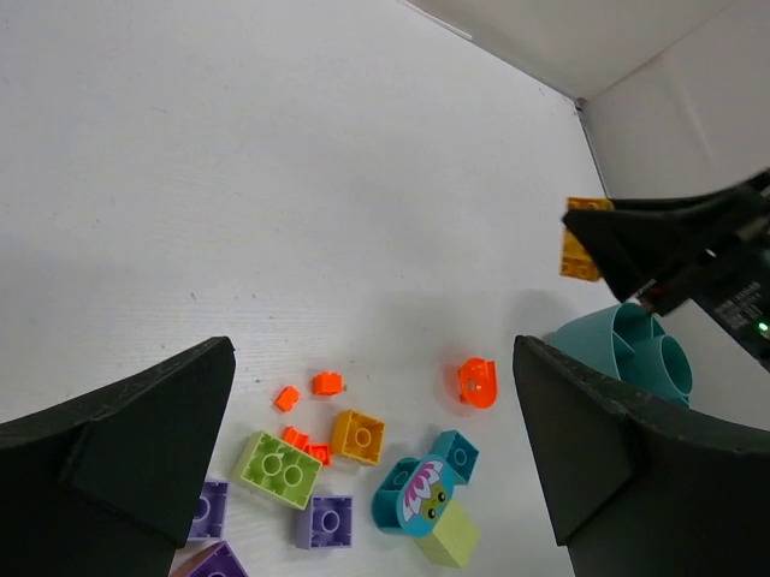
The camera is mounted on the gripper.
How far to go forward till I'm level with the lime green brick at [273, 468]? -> Estimated 0.020 m.
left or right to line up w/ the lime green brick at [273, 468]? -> Left, no doubt.
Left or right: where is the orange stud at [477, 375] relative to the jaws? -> It's right for the orange stud at [477, 375].
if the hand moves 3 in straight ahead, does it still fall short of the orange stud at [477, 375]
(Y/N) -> Y
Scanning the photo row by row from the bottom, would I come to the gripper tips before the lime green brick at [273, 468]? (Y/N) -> N.
